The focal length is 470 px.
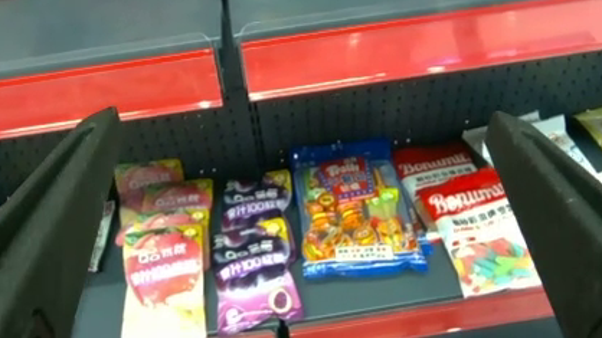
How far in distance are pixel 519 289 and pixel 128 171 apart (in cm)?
59.3

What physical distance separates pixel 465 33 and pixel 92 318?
583 millimetres

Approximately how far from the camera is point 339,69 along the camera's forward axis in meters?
0.33

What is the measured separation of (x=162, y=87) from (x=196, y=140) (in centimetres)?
43.6

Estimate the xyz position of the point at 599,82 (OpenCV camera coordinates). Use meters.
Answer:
(0.499, -0.146, 0.811)

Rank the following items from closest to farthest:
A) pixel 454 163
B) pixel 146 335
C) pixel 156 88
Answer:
pixel 156 88
pixel 146 335
pixel 454 163

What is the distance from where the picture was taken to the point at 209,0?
370 mm

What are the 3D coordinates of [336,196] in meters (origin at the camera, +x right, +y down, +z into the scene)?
(0.051, 0.040, 0.700)

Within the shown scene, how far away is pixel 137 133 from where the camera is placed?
0.74m

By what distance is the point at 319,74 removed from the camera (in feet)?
1.08

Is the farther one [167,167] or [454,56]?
[167,167]

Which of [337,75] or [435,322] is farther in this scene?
[435,322]

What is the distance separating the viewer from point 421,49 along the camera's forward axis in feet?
1.08

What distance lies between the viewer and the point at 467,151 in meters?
0.76

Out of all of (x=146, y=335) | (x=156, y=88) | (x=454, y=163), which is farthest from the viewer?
(x=454, y=163)

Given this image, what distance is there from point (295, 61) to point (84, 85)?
0.492ft

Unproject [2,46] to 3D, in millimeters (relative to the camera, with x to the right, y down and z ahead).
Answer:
(-231, -94, 345)

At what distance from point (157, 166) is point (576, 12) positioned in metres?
0.61

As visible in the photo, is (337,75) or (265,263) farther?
(265,263)

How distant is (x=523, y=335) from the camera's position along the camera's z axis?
98.7 cm

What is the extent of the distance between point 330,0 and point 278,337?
0.43 m

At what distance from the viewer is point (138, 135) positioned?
0.74 m

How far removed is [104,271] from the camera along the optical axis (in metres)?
0.68
